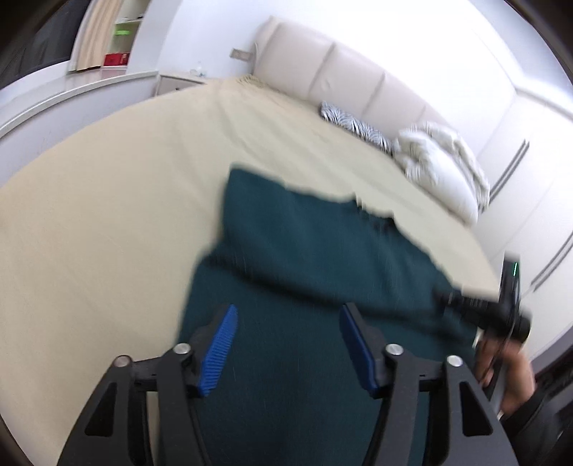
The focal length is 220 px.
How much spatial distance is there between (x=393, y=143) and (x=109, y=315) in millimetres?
1678

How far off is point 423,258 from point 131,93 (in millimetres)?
1872

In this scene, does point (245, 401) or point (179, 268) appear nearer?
point (245, 401)

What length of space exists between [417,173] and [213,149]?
1.088 metres

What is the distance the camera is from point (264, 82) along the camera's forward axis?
4.331 ft

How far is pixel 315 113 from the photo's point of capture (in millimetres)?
1165

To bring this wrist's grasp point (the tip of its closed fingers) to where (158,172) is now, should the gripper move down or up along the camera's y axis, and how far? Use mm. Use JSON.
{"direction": "up", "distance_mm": 141}

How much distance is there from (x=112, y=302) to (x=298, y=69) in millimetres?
1780

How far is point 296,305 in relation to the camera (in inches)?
7.42

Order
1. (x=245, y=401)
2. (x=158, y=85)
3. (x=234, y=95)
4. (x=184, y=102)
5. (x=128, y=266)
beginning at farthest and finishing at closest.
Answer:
(x=158, y=85) > (x=234, y=95) > (x=184, y=102) > (x=128, y=266) > (x=245, y=401)

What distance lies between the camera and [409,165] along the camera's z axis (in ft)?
3.453

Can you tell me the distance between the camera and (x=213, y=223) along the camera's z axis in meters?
0.236

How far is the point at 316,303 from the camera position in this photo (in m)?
0.197

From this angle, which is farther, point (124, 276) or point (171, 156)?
point (171, 156)

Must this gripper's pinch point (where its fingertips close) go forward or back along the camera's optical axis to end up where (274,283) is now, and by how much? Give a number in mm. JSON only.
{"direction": "forward", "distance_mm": 60}

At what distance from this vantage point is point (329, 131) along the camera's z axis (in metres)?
0.898

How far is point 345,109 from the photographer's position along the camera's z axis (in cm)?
137.7

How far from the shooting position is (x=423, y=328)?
0.233m

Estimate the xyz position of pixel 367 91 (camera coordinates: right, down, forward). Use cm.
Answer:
(63.7, -119.3, 126.5)

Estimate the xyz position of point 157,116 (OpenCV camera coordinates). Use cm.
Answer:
(-28.0, -29.4, 36.2)

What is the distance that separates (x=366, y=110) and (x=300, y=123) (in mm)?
1010

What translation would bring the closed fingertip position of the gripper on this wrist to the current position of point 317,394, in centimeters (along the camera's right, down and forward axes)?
(2.5, 7.6, 0.9)

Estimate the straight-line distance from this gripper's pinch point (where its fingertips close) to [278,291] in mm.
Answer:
60

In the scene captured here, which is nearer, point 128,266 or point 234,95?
point 128,266

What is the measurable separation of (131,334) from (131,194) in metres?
0.169

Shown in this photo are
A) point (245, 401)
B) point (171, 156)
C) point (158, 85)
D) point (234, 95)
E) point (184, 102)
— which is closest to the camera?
point (245, 401)

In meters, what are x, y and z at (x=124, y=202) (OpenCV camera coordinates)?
(-0.185, -0.054, 0.202)
